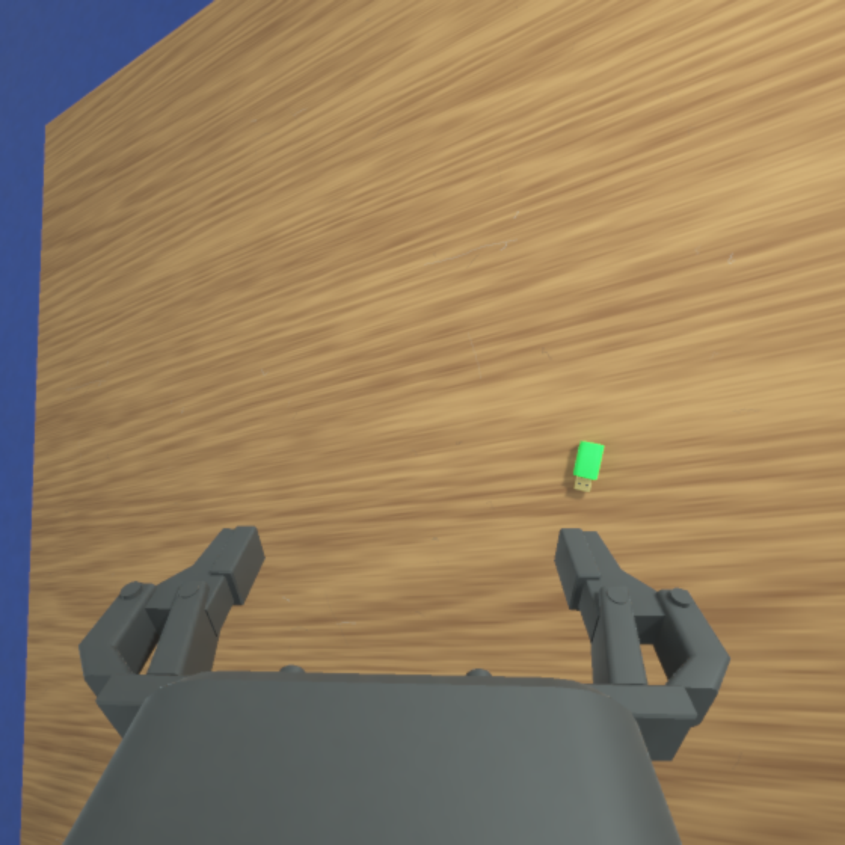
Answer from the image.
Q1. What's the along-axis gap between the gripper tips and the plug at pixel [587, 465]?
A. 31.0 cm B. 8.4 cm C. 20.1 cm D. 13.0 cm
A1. B

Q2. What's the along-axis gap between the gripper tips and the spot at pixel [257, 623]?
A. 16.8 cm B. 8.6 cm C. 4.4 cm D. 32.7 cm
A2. B

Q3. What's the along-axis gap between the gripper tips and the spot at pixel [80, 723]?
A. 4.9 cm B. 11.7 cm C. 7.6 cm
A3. C

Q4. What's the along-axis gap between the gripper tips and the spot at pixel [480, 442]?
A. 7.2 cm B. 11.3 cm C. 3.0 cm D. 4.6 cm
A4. B

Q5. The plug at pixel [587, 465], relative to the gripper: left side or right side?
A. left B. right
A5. B

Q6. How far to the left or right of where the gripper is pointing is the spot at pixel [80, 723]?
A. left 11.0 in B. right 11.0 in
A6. A

